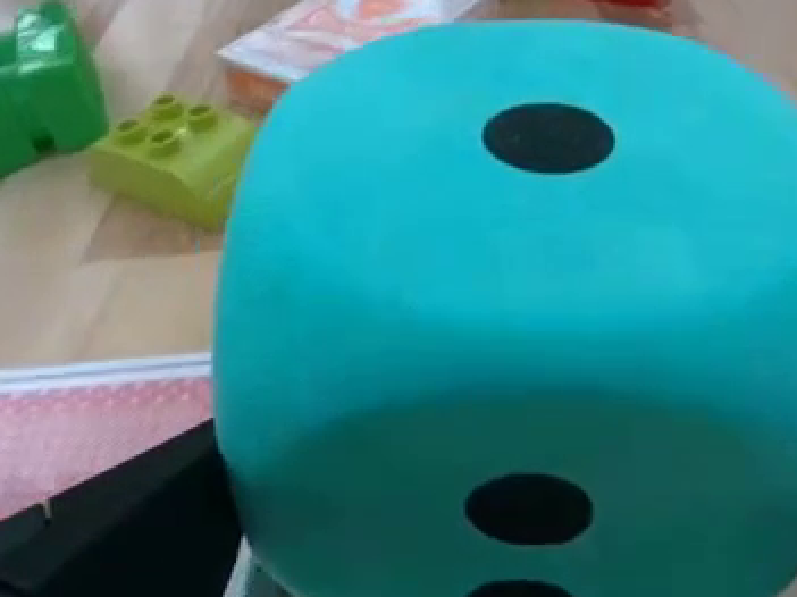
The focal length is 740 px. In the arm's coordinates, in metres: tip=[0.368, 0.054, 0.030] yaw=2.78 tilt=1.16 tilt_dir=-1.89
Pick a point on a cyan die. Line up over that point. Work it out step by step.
Cyan die: pixel (541, 355)
Spot straight below the gripper: (528, 448)
Error right in the picture ≈ 0.001 m
Error up in the picture ≈ -0.021 m (measured parallel to the ground, though from here the point appears above the landing spot)
Picture right, in the arm's axes = (cos(yaw), sin(yaw)) = (cos(2.78), sin(2.78)) = (-0.935, 0.354)
Picture up, in the arm's axes = (-sin(yaw), cos(yaw)) = (-0.354, -0.935)
Move = error right × picture right + error up × picture up = 0.001 × (-0.935, 0.354) + (-0.021) × (-0.354, -0.935) = (0.006, 0.020) m
New position = tip + move = (0.368, 0.054) + (0.006, 0.020) = (0.374, 0.074) m
Length of the move = √(0.006² + 0.020²) = 0.021 m
Already lined up (within 0.02 m)? 0.021 ≥ 0.02, so no
